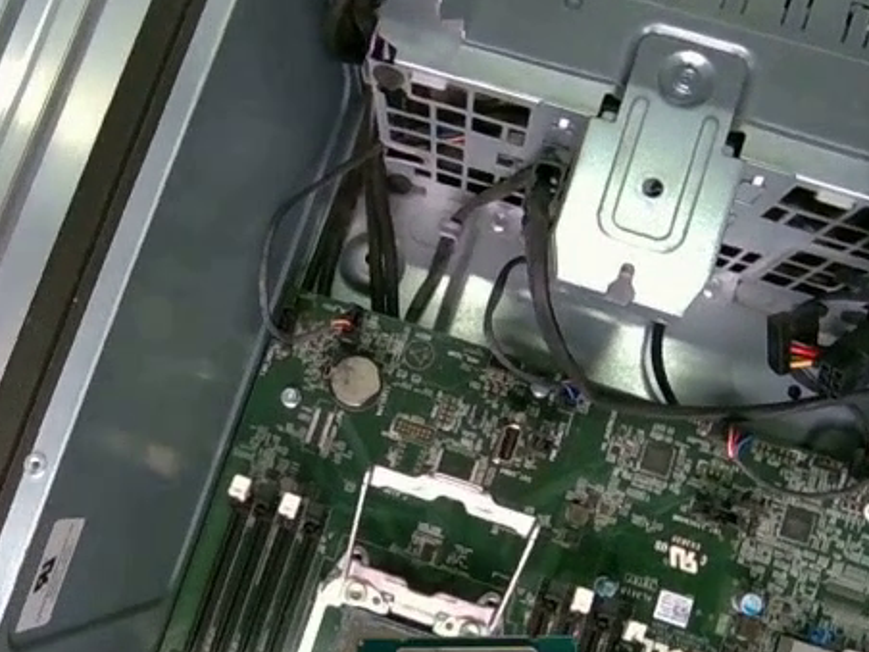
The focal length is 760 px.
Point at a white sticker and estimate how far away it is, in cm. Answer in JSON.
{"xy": [64, 535], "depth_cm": 19.8}
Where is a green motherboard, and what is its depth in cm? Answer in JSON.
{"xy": [679, 572], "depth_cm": 29.4}
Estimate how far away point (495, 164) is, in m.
0.290
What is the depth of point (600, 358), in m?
0.320
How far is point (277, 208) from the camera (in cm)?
27.8
